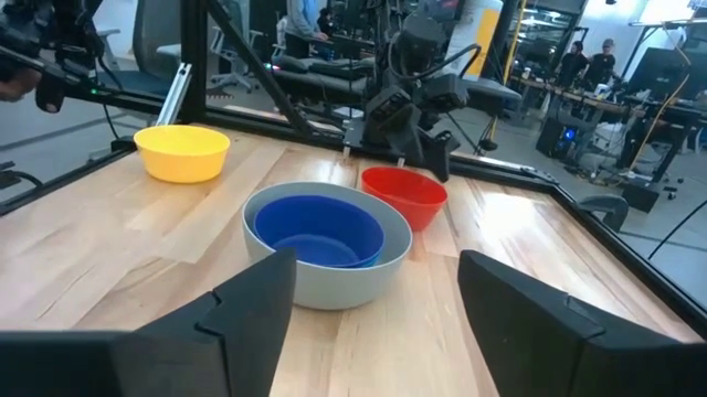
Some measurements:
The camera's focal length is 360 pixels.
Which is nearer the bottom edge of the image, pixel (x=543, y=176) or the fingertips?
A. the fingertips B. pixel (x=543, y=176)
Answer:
A.
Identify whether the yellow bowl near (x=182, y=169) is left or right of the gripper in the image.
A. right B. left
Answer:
B.
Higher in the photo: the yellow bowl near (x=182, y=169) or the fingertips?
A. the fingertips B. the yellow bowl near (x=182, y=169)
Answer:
B.
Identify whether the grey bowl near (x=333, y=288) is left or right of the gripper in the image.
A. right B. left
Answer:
B.
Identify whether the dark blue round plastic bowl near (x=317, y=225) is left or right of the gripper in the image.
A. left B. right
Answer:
A.
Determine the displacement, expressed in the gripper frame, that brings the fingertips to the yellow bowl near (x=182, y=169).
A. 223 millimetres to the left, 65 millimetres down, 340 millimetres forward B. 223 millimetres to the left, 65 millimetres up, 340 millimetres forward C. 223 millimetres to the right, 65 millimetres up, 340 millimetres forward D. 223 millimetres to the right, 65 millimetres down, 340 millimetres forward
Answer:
A.
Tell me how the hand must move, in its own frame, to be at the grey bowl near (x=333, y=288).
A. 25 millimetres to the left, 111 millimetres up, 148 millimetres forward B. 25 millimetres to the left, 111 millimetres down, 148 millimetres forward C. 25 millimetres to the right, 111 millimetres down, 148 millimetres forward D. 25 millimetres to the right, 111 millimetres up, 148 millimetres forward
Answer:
B.
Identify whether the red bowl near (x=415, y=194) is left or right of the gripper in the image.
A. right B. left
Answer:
A.
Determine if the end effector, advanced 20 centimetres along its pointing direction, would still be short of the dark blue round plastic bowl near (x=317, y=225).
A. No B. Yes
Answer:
B.
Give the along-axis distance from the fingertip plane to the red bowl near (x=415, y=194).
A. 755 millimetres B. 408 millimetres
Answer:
B.
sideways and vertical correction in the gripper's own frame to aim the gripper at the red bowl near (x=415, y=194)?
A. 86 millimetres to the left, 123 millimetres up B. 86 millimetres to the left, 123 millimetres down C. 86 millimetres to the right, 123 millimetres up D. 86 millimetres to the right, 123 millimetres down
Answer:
D.
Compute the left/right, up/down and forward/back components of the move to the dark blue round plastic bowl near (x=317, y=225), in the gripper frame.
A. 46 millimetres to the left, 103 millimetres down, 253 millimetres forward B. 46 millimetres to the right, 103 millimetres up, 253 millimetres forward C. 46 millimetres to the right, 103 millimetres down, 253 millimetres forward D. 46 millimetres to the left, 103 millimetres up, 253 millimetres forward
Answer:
A.
